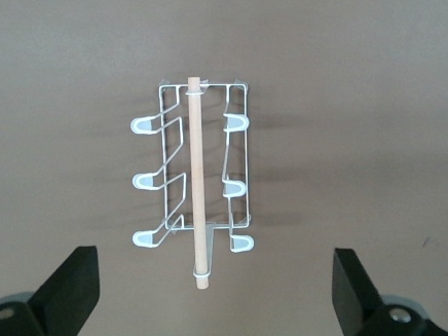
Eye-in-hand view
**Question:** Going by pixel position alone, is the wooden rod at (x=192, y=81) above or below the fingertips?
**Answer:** Above.

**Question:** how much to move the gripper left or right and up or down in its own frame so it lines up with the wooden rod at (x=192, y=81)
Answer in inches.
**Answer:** 1.7 in to the left, then 3.2 in up.

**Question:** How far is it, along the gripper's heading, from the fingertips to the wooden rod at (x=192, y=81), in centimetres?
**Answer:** 28.3 cm.

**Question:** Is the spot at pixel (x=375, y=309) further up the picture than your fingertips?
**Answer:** No.

